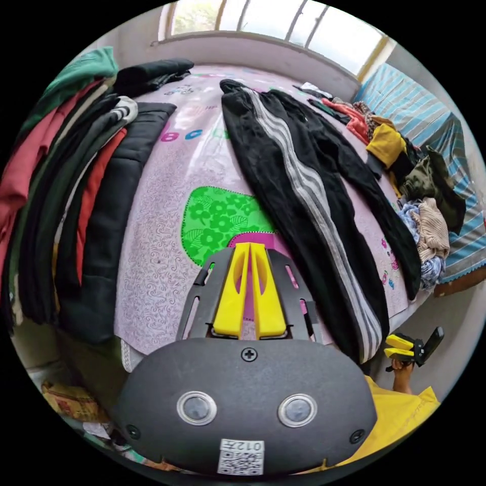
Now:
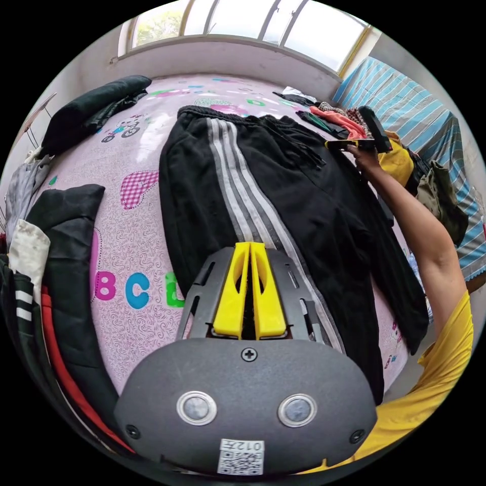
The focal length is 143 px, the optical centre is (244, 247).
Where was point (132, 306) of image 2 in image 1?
[186, 139]
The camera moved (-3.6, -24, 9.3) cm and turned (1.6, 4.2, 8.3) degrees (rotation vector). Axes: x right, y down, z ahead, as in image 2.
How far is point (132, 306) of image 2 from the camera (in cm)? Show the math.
Same point in image 1: (186, 139)
Lens distortion: too large to triangulate
Estimated depth ~ 11.6 cm
